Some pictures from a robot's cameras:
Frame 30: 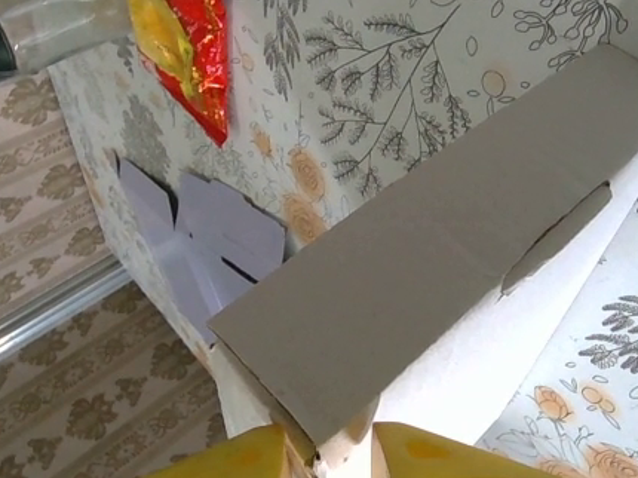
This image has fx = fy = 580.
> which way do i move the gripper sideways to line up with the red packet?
left
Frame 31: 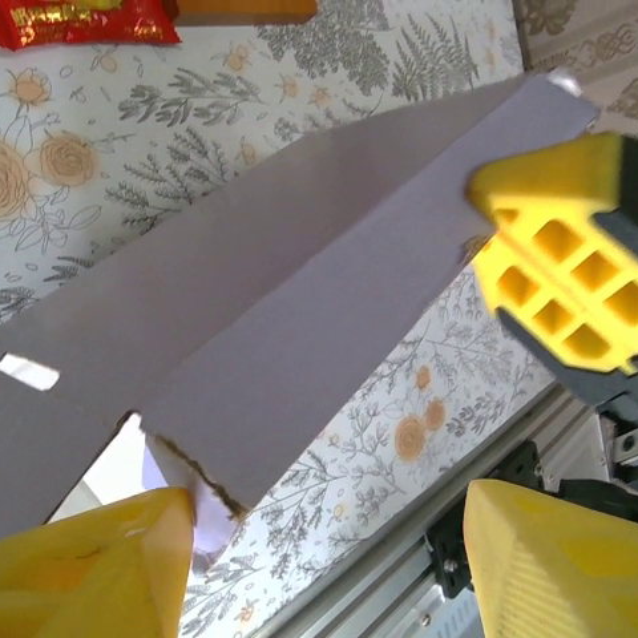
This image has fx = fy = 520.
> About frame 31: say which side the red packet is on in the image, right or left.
left
